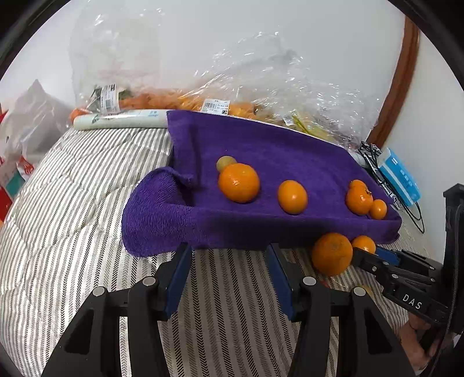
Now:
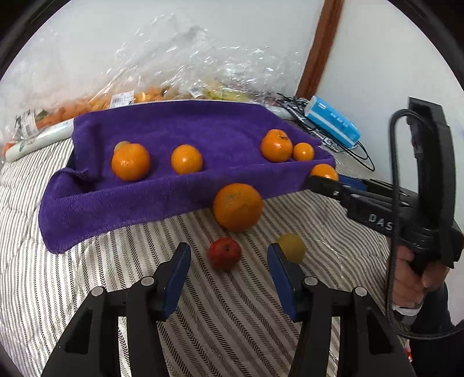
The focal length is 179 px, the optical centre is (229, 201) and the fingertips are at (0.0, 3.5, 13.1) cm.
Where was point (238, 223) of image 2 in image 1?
[333, 270]
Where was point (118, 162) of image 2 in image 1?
[229, 179]
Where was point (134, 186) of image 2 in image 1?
[249, 215]
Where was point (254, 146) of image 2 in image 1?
[340, 193]
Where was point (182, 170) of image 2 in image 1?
[290, 206]
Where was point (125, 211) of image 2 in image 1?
[232, 235]
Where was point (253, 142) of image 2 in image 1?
[339, 188]
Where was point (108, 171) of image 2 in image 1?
[207, 182]
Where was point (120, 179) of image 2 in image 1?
[226, 197]
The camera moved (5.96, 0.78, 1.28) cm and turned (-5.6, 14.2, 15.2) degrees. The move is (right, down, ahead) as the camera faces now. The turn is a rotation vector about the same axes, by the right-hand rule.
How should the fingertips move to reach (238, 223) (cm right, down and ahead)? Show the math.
Match in image 1: (333, 270)
Lens distortion: too large to triangulate
Depth ≈ 14.0 cm
Right of the camera = (x − centre x) × depth ÷ focal length = (238 − 229) × 14.0 ÷ 179 = 0.7 cm
Down from the camera = (y − centre y) × depth ÷ focal length = (223 − 201) × 14.0 ÷ 179 = 1.7 cm
Offset = (right, down, depth) − fingertips = (0.7, 1.7, 14.0) − (0.0, 3.5, 13.1) = (0.7, -1.8, 0.9) cm
If I closed now, would that point be between the fingertips? maybe
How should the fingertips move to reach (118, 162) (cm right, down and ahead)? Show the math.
Match in image 1: (229, 179)
Lens distortion: too large to triangulate
Depth ≈ 14.4 cm
Right of the camera ≈ -10.6 cm
Down from the camera ≈ -3.7 cm
Offset = (right, down, depth) − fingertips = (-10.6, -3.7, 14.4) − (0.0, 3.5, 13.1) = (-10.6, -7.2, 1.3) cm
If I closed now, would that point be between the fingertips? no
